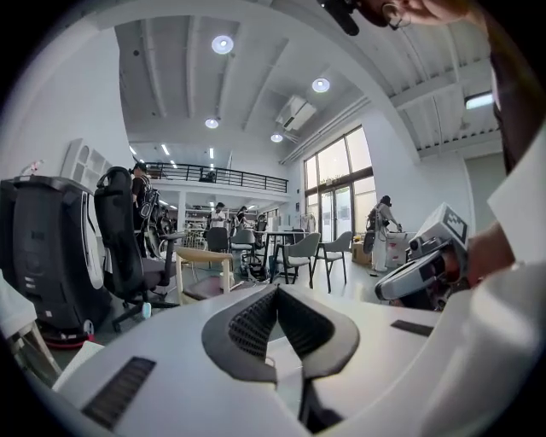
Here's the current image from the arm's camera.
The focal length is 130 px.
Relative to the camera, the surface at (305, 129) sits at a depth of 506.7 cm.
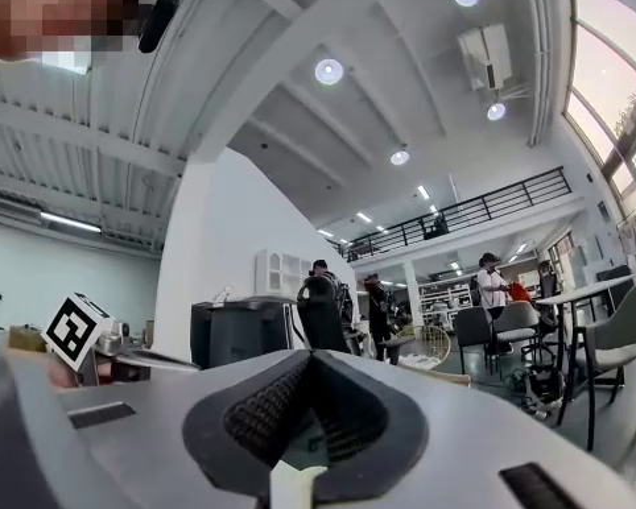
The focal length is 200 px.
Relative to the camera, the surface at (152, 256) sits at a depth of 361.7 cm.
